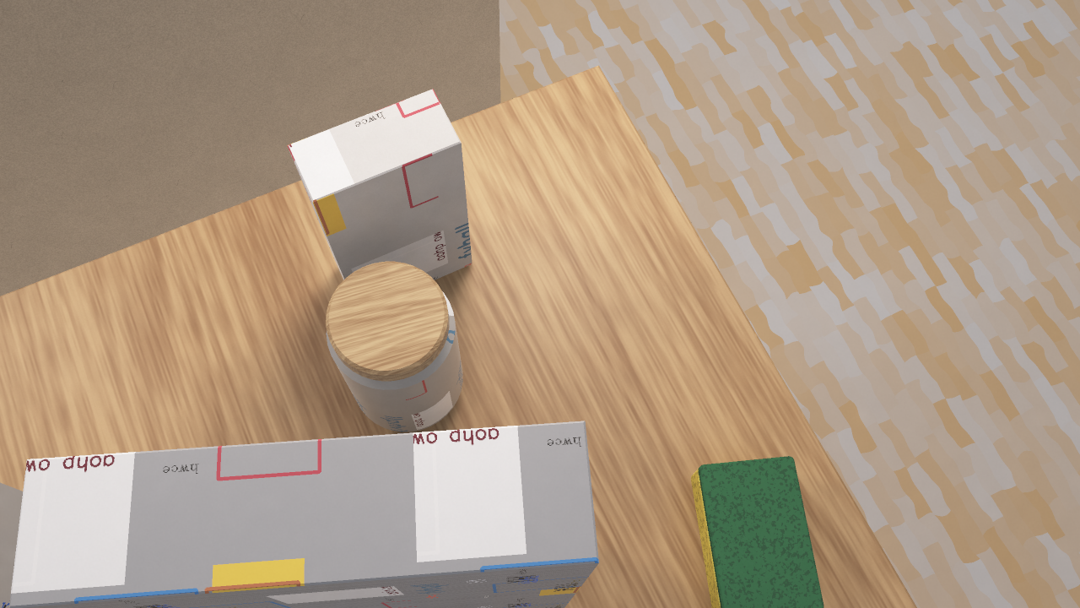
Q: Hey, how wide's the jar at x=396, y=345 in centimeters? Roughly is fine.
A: 7 cm
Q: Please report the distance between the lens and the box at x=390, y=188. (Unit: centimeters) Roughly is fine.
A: 53 cm
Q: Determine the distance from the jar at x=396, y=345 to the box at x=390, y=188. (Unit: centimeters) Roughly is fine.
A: 9 cm
